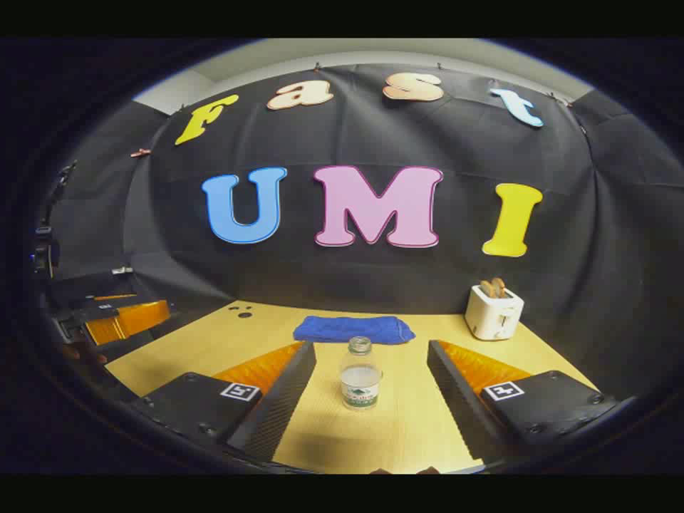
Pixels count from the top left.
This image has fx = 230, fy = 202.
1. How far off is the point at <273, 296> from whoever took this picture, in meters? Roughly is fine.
0.80 meters from the camera.
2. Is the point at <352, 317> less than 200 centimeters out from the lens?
yes
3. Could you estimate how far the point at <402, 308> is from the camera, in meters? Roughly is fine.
0.73 meters, roughly.
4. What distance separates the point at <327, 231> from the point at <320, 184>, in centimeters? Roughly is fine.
Best guess: 17 centimeters.
